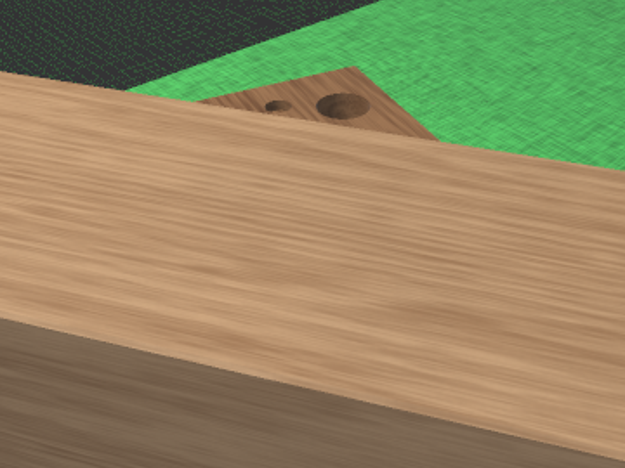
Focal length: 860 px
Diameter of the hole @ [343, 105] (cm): 2.0
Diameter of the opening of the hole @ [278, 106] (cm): 1.0
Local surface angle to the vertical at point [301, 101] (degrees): 89
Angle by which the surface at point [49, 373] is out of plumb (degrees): 0
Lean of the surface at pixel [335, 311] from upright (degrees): 90
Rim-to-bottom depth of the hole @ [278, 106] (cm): 0.4
